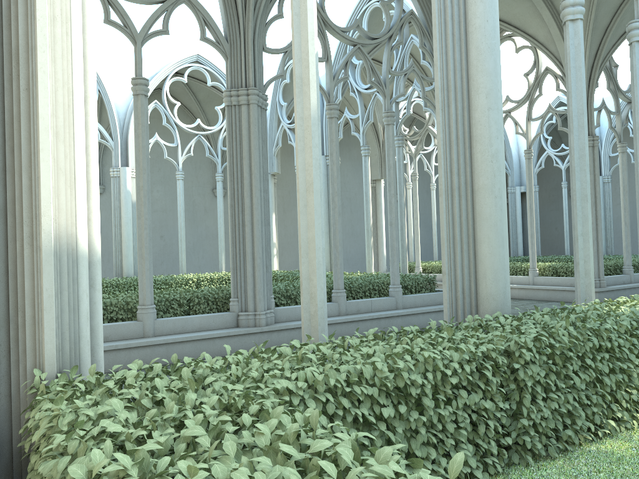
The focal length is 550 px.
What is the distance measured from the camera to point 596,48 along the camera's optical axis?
13366mm

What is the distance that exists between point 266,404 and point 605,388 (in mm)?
2969

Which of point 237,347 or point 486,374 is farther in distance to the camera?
point 237,347

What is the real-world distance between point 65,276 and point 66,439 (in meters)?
1.26

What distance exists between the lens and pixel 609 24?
13.1m

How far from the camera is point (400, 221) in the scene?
12632 mm

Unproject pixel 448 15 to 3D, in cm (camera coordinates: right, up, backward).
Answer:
(111, 192, -474)

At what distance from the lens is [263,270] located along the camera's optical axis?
867 cm

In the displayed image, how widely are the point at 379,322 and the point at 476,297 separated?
506 centimetres

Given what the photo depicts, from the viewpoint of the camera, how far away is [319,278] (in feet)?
13.0

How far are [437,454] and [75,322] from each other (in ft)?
7.05

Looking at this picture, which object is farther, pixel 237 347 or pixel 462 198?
pixel 237 347

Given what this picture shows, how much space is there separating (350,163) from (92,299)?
74.7 ft

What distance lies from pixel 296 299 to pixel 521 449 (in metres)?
6.28

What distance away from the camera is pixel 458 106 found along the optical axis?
4.73 metres

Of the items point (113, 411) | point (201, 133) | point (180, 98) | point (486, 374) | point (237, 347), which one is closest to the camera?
point (113, 411)

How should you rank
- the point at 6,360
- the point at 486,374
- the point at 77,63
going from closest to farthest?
the point at 6,360
the point at 77,63
the point at 486,374

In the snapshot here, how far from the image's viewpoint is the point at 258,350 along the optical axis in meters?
3.36

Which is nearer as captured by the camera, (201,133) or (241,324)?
(241,324)

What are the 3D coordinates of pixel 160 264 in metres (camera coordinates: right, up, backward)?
(-5.93, -0.92, -20.66)

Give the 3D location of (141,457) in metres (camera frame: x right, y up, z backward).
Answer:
(-0.52, -0.64, -1.61)

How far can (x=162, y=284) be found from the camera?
15.5m

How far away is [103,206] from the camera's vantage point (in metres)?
19.6
